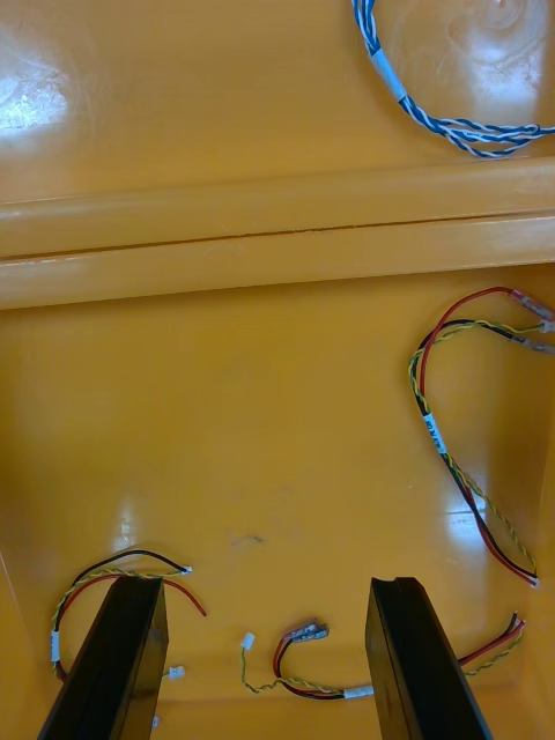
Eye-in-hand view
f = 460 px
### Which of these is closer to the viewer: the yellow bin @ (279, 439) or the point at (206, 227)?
The point at (206, 227)

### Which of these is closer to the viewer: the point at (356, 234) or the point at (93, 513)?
The point at (356, 234)

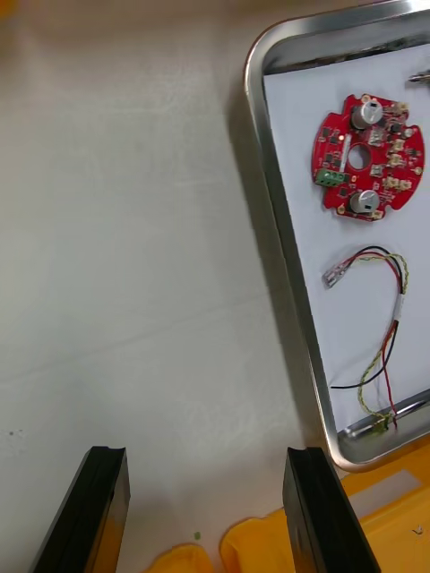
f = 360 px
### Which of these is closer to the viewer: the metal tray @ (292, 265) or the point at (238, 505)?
The metal tray @ (292, 265)

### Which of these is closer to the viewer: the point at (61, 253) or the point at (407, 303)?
The point at (61, 253)

